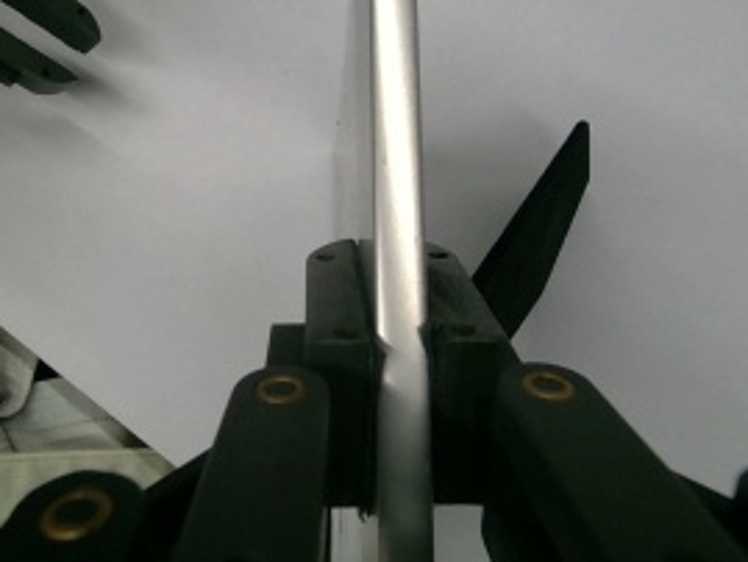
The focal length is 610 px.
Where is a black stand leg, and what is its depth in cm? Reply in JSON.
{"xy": [540, 226], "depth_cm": 22.6}
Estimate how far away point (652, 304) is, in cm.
21.5
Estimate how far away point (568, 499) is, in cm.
5.4
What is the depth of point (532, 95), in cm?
23.7
